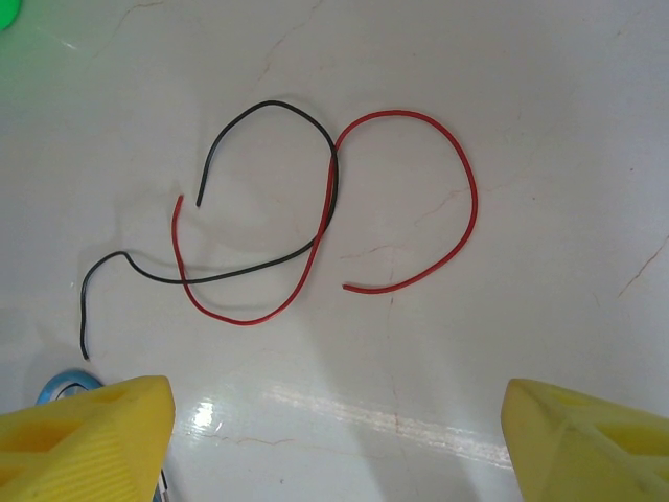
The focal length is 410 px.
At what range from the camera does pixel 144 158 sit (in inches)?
13.45

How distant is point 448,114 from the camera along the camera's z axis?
0.248 metres

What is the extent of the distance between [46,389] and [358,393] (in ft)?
0.999

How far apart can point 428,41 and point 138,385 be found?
9.92 inches

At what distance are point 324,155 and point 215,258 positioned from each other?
4.50 inches

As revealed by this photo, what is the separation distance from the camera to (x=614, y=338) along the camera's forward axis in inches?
8.43

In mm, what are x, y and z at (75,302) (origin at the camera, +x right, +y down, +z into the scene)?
(-234, 47, 372)

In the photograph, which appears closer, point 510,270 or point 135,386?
point 135,386

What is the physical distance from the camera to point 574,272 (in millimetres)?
221

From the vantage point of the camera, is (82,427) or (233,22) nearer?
(82,427)

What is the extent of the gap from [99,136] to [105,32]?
0.304ft

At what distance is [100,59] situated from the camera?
364 mm

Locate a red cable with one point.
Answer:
(473,185)

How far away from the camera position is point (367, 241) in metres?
0.267

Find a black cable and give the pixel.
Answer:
(270,104)

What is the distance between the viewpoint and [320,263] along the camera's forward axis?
0.915 feet

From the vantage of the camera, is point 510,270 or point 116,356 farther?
point 116,356

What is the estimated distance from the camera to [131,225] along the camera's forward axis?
346 millimetres

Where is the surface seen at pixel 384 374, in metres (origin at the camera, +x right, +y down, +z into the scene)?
(0.033, 0.079, 0.261)
